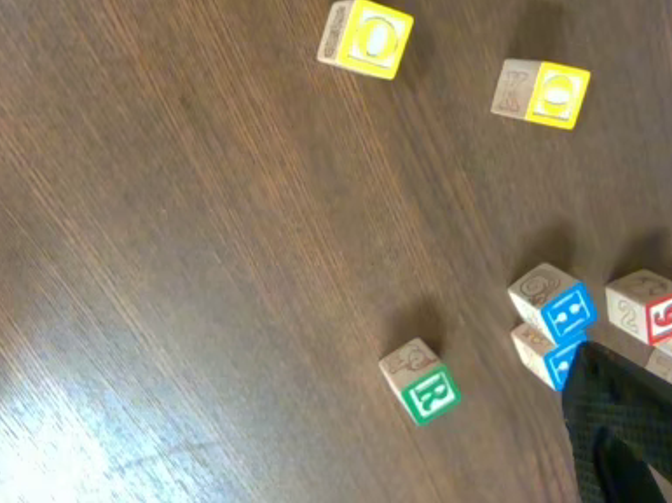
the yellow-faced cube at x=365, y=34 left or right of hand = right
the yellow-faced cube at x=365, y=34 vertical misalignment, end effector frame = up: 22 millimeters
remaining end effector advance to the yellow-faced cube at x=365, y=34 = 193 millimeters
